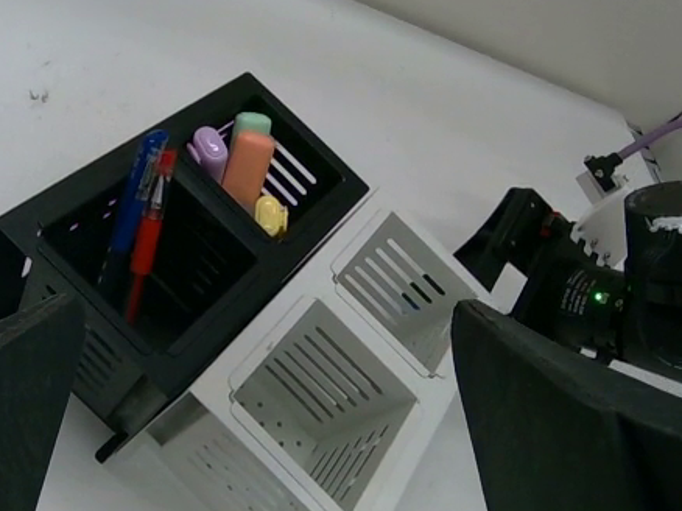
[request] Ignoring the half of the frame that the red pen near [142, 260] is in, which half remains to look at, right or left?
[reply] right
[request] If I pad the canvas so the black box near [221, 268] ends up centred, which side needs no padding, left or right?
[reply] right
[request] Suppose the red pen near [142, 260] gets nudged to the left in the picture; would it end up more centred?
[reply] no
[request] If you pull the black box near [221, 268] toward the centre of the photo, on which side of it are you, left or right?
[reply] right
